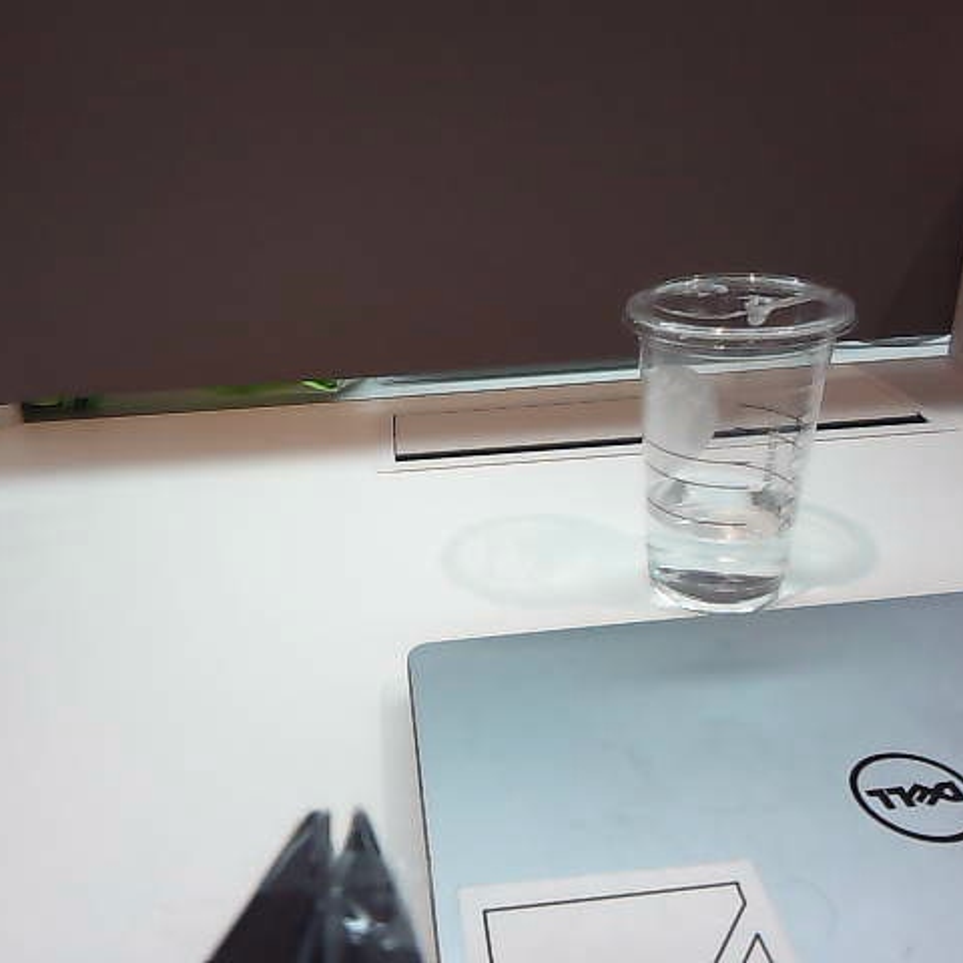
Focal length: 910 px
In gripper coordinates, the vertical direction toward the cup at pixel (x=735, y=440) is down.
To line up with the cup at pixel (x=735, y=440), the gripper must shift right.
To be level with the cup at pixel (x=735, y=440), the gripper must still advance 29.0 centimeters.
